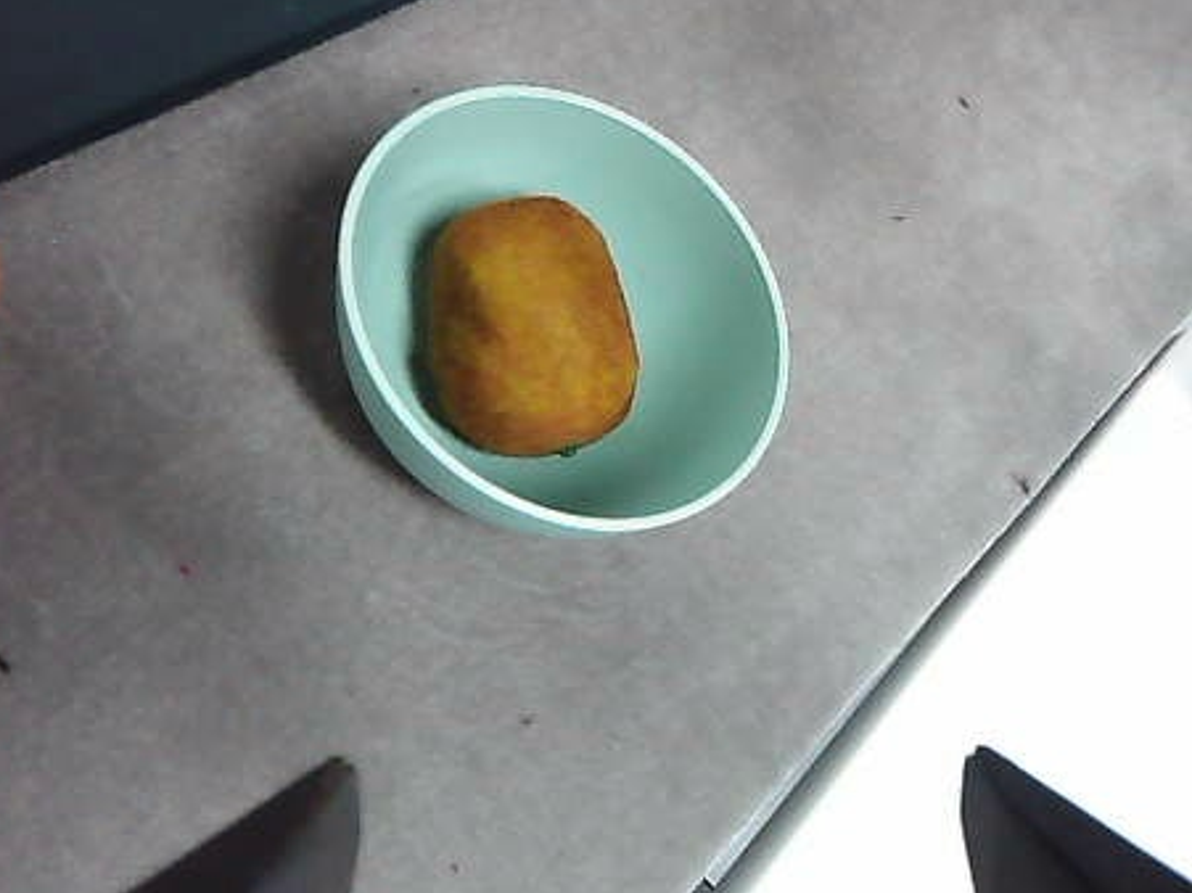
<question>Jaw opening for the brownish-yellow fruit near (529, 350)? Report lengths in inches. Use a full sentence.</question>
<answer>The width of the brownish-yellow fruit near (529, 350) is 2.1 in.</answer>
